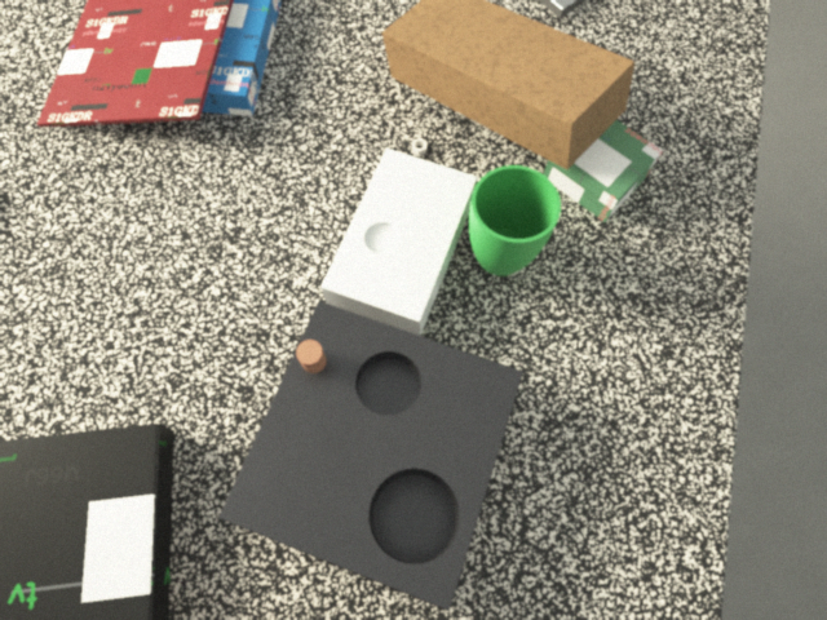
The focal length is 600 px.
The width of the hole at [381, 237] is 2 centimetres.
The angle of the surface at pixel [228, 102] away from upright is 0 deg.
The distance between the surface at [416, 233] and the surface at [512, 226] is 6 centimetres.
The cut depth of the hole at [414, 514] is 3 centimetres.
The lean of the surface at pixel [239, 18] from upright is 90 deg.
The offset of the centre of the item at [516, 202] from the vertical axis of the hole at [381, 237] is 7 centimetres.
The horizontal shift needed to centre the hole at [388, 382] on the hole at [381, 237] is 9 centimetres.
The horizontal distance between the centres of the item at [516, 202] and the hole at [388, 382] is 11 centimetres.
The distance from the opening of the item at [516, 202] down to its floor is 5 centimetres.
